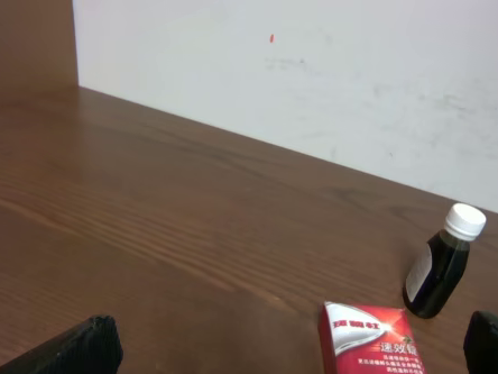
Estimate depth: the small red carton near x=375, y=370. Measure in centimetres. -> Close to 24.7 centimetres.
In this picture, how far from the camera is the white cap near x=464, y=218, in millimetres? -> Roughly 308 millimetres from the viewpoint.
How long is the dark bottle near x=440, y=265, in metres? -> 0.115 metres.
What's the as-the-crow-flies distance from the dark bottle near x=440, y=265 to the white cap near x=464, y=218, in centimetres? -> 4.9 centimetres or so.
